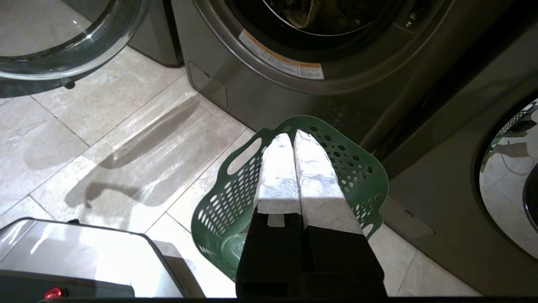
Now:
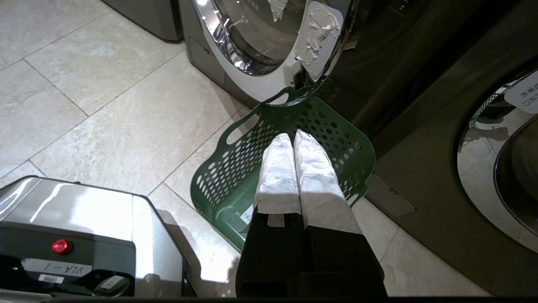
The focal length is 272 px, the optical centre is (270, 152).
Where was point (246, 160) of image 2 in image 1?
[251, 186]
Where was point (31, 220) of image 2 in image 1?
[23, 267]
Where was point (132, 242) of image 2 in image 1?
[130, 286]
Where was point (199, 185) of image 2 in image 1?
[201, 219]
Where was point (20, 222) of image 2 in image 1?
[12, 270]
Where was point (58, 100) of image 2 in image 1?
[59, 131]
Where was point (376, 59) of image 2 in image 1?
[384, 78]
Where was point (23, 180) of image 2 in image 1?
[17, 223]
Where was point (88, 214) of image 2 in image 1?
[84, 257]
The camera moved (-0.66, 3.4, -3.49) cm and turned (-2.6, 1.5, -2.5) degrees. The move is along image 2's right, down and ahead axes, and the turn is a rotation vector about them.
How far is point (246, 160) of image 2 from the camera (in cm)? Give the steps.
Match in image 1: (251, 186)
Lens distortion: small
Without the rotation = (251, 186) rotated by (2.6, -1.5, 2.5) degrees = (243, 173)
Shift in y = 173 - 160 = 13 px
Pixels from centre = 173 - 152 = 21 px
Depth = (focal length * move down - pixels from centre * move ahead) / shift = (272 * 3.4 - 21 * (-3.49)) / 13 = (924.8 - (-73.29)) / 13 = 998.09 / 13 = 76.8 cm
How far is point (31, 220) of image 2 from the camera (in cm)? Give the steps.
Match in image 1: (23, 267)
Lens distortion: small
Without the rotation = (23, 267) rotated by (2.6, -1.5, 2.5) degrees = (10, 244)
Shift in y = 244 - 220 = 24 px
Pixels from centre = 244 - 152 = 92 px
Depth = (focal length * move down - pixels from centre * move ahead) / shift = (272 * 3.4 - 92 * (-3.49)) / 24 = (924.8 - (-321.08)) / 24 = 1245.88 / 24 = 51.9 cm
